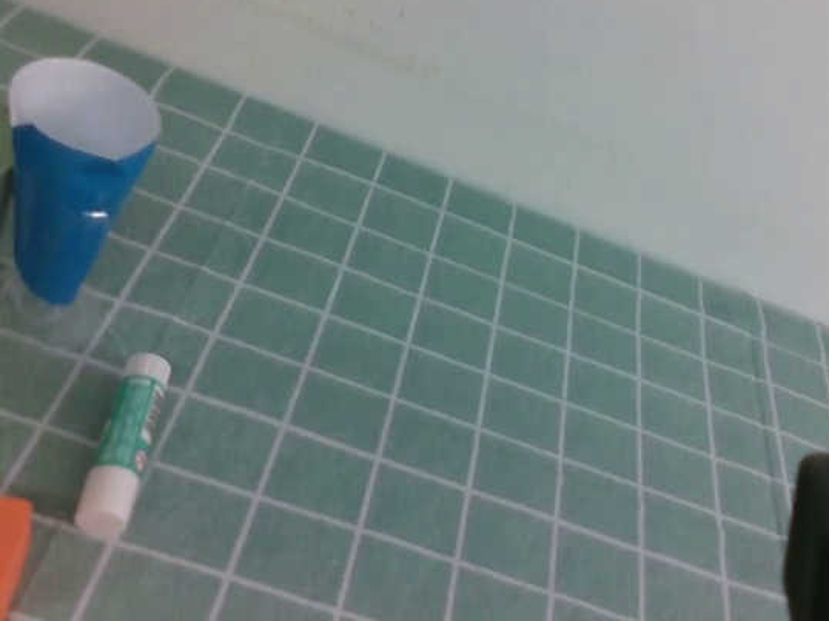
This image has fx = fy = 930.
**Question:** Which of the dark-blue cup or the green gridded table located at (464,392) is the shorter distance from the camera?
**Answer:** dark-blue cup

**Question:** wondering how long the glue stick is
[centimetres]
**Answer:** 8.6

**Question:** Report the depth value at the glue stick. [centimetres]
**Answer:** 39.7

**Question:** Find the distance between the green gridded table and the dark-blue cup located at (70,182). [centimetres]
**Answer:** 24.1

